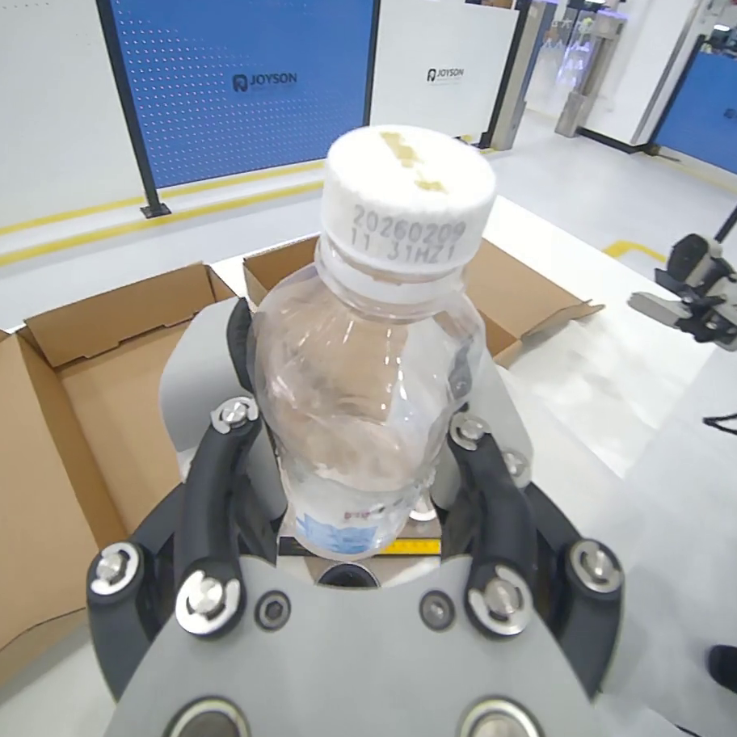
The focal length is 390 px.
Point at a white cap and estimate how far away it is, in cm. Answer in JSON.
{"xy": [408, 196], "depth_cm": 6.7}
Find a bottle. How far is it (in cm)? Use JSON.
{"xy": [372, 339], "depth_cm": 9.0}
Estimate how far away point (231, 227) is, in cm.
219.2
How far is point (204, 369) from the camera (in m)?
0.103
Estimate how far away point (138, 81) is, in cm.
178.2
